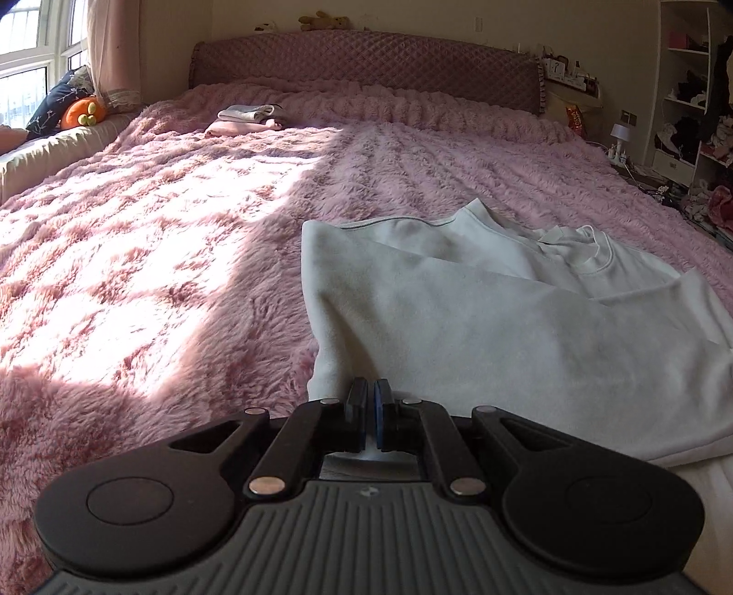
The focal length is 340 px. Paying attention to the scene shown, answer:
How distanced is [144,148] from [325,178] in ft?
2.602

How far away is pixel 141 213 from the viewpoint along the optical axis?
1.181ft

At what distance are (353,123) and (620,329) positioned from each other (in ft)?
4.128

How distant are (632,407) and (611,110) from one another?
2.776 meters

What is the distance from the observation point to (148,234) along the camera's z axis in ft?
1.009

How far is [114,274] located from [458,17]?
2369 millimetres

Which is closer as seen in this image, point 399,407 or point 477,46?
point 399,407

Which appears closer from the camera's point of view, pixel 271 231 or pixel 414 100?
pixel 271 231

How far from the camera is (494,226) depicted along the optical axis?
0.352 meters

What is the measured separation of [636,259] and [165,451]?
494 mm

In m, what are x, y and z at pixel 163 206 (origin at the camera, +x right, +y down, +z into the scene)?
(-0.270, -0.131, 0.380)

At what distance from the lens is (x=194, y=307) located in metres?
0.217

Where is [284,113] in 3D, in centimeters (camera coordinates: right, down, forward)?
(-33.5, -76.5, 117.9)

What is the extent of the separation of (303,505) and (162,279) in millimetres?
250

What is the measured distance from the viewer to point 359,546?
0.046m

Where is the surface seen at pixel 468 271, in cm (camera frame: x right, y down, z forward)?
(7.6, -2.6, 25.2)

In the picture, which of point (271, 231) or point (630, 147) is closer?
point (271, 231)

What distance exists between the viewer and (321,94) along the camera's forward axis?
1.491 metres

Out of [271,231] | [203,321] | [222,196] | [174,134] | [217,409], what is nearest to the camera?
[217,409]

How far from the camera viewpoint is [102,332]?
0.185m

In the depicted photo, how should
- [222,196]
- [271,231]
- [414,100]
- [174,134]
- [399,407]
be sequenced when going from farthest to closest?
[414,100]
[174,134]
[222,196]
[271,231]
[399,407]

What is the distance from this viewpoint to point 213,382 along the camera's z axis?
168mm

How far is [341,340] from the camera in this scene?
189 mm
